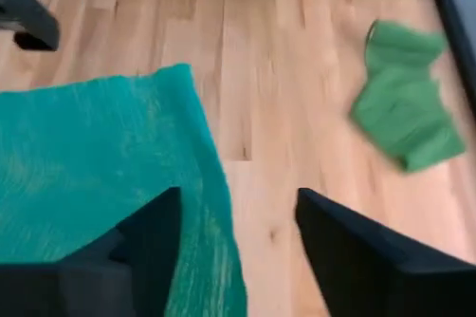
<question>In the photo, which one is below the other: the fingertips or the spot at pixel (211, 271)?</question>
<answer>The spot at pixel (211, 271)</answer>
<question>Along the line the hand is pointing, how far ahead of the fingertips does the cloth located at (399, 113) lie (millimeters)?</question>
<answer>315 millimetres</answer>
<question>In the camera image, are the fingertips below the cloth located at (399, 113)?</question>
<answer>Yes</answer>
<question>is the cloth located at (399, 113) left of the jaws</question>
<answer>No</answer>
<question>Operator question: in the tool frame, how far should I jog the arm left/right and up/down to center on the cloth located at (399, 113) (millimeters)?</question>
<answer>247 millimetres to the right, then 49 millimetres down</answer>
